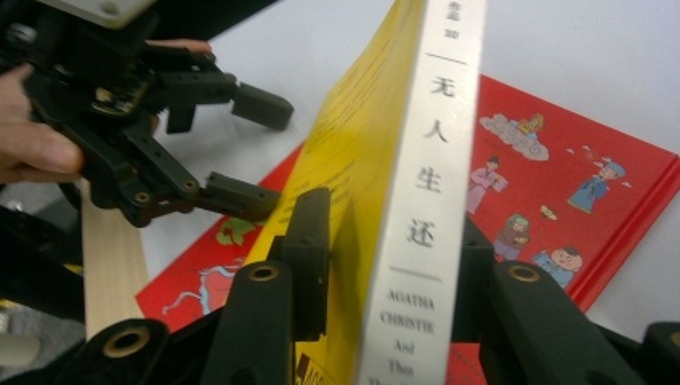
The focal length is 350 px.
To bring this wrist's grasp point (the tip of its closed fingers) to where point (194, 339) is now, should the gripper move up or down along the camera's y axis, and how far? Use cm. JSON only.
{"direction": "down", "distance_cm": 2.0}

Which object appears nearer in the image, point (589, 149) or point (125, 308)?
point (589, 149)

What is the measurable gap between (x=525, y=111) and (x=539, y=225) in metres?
0.071

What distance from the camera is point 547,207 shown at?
0.550 ft

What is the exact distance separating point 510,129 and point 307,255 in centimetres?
16.8

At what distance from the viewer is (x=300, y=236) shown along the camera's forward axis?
0.076m

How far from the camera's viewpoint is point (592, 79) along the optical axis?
210 mm

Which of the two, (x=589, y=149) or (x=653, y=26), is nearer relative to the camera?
(x=589, y=149)

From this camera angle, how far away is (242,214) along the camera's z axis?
0.190 m

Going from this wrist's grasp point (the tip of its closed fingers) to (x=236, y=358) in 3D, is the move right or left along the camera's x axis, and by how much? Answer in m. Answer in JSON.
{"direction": "left", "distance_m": 0.023}

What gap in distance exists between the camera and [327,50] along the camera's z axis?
294 mm

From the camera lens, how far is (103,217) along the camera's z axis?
295 millimetres

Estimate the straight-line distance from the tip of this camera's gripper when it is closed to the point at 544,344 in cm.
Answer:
6.7

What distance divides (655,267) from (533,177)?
0.063m

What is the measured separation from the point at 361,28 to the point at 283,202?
0.600ft

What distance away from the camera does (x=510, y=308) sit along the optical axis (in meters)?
0.059

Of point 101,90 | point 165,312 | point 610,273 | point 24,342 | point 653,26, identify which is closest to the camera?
point 610,273

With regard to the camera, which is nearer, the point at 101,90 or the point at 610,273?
the point at 610,273

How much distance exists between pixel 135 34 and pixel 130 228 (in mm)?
176

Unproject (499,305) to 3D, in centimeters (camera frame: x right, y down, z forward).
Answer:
(2.9, 2.1, 6.4)

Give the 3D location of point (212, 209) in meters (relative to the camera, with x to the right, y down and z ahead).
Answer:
(-0.068, 0.009, 0.187)

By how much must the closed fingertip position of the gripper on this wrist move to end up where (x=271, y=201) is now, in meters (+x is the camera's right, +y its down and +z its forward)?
(-0.045, -0.002, 0.076)

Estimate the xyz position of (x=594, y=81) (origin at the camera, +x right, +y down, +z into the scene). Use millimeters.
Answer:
(154, -68, 210)

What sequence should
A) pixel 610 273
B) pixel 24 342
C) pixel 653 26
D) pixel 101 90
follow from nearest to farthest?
pixel 610 273
pixel 101 90
pixel 653 26
pixel 24 342

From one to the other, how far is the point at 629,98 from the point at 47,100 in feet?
0.998

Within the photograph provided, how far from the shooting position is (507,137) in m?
0.193

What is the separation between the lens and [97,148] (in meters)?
0.157
